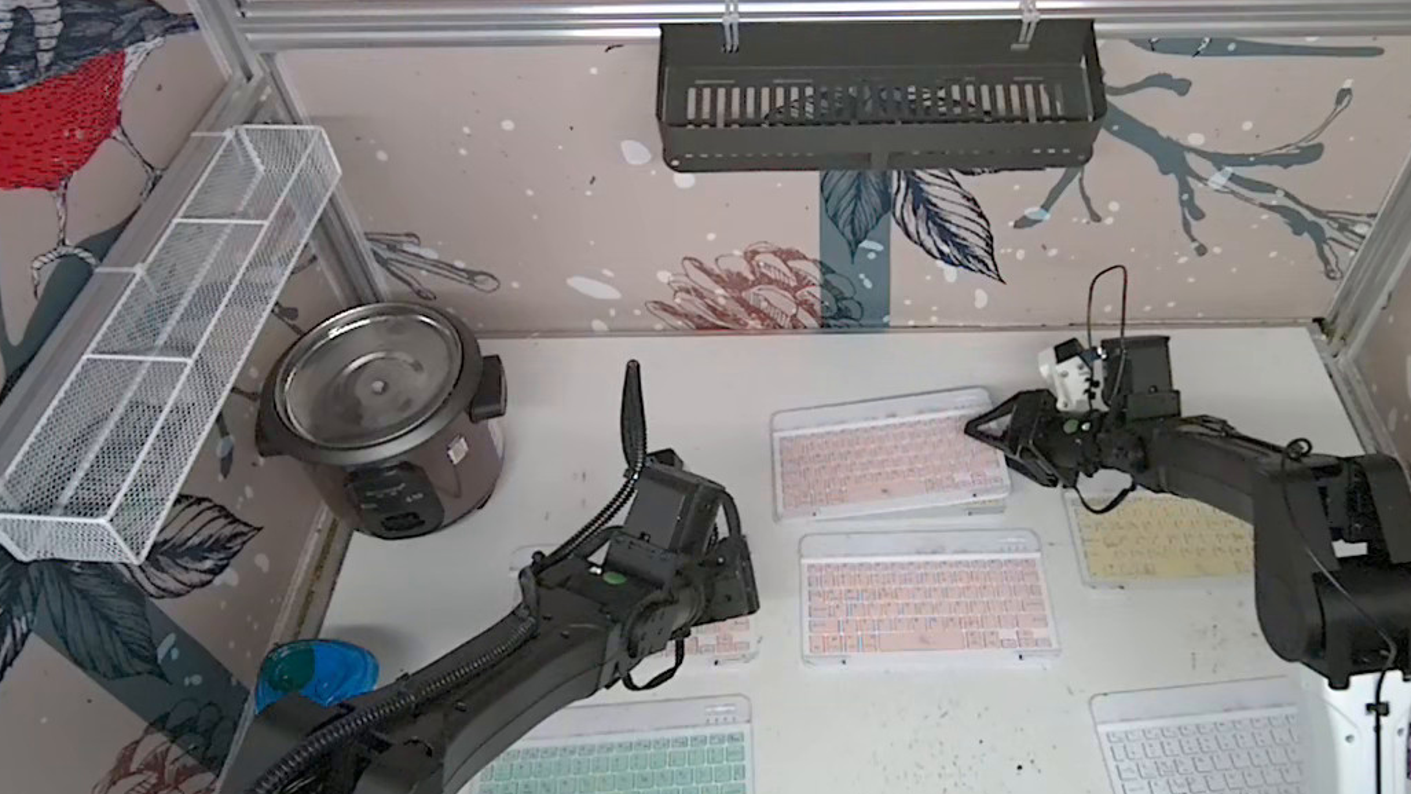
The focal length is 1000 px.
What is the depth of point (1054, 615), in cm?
98.1
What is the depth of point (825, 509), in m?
1.05
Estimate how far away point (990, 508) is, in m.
1.06
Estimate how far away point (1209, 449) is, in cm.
77.4
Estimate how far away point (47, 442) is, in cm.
68.5
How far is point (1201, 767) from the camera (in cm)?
88.3
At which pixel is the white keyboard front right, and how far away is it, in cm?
(1197, 768), 88.3 cm
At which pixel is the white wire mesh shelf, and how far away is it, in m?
(90, 479), 0.709 m
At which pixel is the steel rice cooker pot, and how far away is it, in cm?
(400, 430), 91.7 cm
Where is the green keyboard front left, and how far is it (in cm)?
(622, 786), 87.9 cm
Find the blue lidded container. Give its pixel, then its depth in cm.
(326, 669), 84.8 cm
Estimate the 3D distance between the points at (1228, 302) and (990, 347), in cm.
30.1
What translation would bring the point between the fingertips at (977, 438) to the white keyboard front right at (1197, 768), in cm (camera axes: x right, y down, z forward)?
16.3, 28.8, -19.4
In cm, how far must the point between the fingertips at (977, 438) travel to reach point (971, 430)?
3.1
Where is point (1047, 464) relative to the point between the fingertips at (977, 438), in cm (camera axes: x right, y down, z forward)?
5.6, 2.4, -8.3
